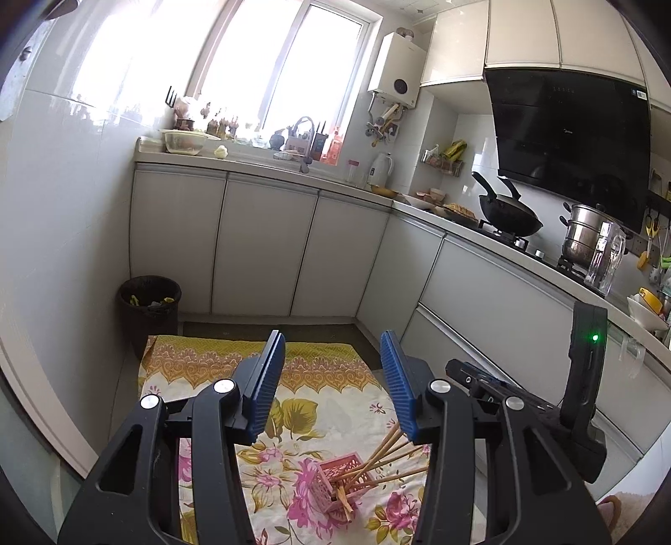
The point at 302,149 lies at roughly 143.5 centimetres from the camera.
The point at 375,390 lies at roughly 65.1 centimetres from the camera.
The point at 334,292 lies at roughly 136.5 centimetres from the camera.
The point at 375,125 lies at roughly 153.9 centimetres from the camera.
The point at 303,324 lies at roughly 138.3 centimetres from the camera.
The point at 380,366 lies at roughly 125.7 centimetres from the camera.
